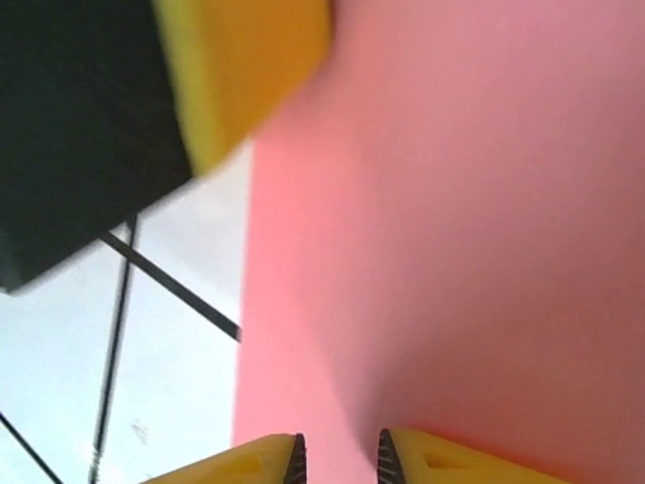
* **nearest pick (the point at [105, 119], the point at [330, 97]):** the point at [105, 119]
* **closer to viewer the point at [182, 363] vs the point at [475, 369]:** the point at [475, 369]
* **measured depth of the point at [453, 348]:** 10 cm
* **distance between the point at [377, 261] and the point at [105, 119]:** 5 cm
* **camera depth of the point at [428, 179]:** 10 cm
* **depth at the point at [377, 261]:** 11 cm
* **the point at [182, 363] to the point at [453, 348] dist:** 8 cm
